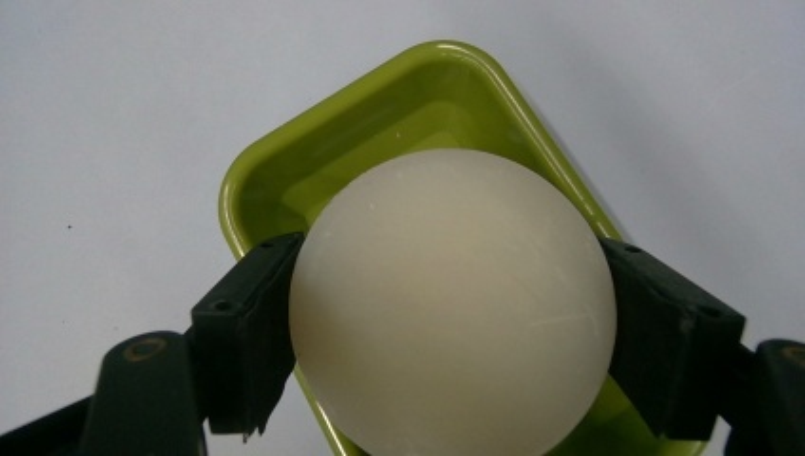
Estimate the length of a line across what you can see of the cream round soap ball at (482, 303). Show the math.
Actual size ≈ 6.3 cm
Opposite edges: (291, 303), (614, 303)
Size in pixels = 614 - 291 = 323 px
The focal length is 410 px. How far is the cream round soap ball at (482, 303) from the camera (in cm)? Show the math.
Distance = focal length × actual size / size in pixels = 410 × 6.3 / 323 = 8.0 cm
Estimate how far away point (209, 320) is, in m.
0.064
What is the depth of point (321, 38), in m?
0.163
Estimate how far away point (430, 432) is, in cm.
7.6
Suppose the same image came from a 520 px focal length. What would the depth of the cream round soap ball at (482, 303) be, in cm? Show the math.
Distance = focal length × actual size / size in pixels = 520 × 6.3 / 323 = 10.1 cm
